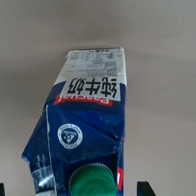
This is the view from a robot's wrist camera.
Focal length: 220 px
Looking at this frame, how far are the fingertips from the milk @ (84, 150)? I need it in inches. 1.5 in
